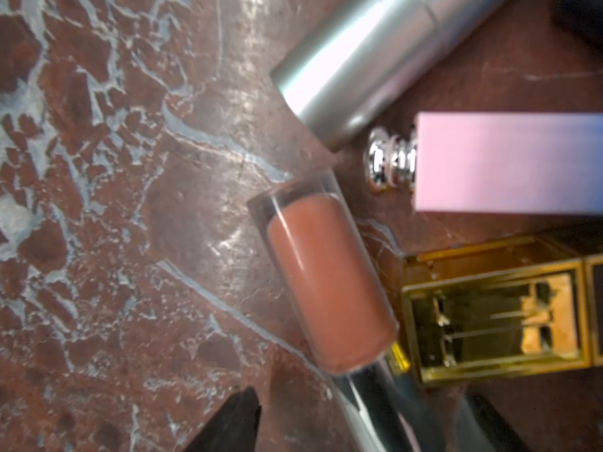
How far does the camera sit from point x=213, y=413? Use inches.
4.7 inches.
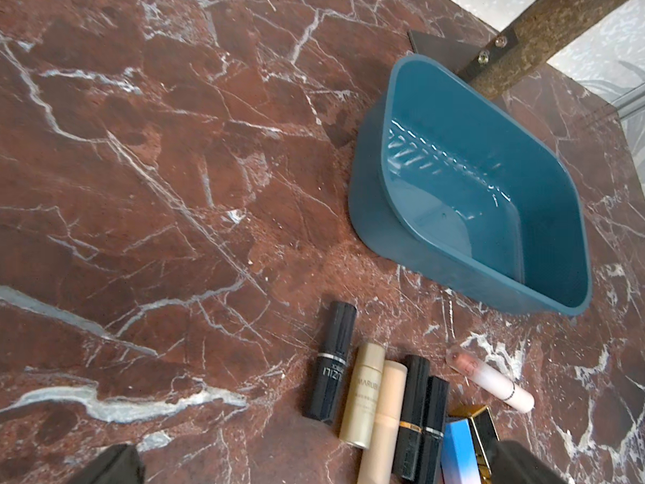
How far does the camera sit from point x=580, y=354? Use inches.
16.3 inches.
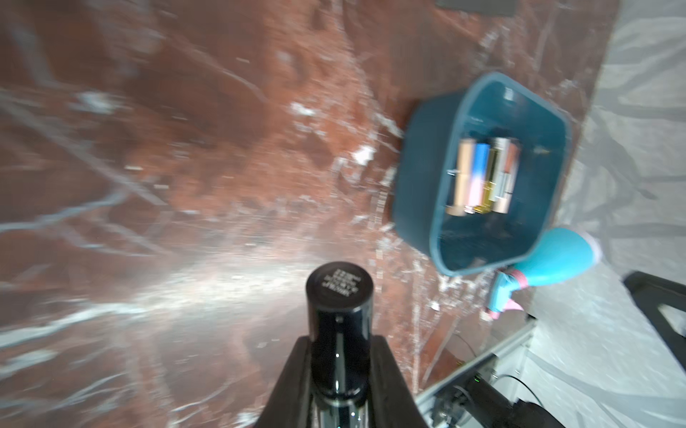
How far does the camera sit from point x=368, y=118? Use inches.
8.4 inches.
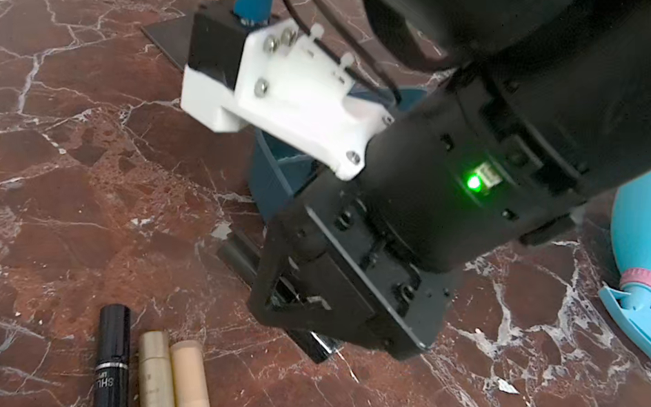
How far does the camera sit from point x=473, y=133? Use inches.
6.1 inches.
